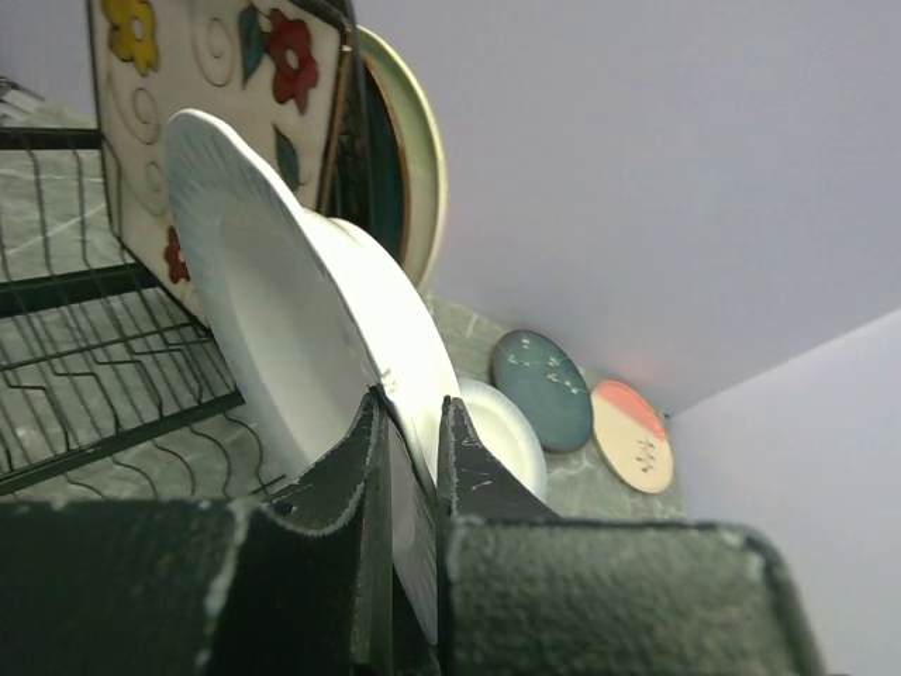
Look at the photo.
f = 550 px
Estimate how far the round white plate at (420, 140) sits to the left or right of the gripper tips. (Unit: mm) left 13
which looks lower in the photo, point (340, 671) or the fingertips point (340, 671)
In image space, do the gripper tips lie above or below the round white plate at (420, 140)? below
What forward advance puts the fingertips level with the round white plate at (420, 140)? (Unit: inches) 8.2
